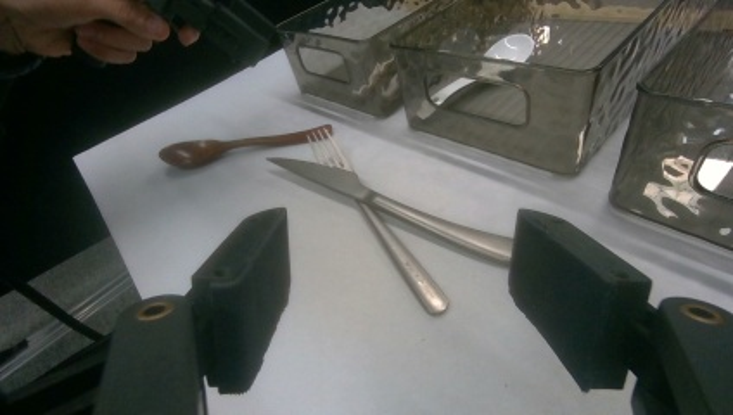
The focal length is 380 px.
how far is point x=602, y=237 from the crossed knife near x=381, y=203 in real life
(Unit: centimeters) 14 cm
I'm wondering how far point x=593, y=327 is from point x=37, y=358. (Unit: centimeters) 149 cm
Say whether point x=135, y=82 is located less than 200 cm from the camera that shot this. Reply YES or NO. YES
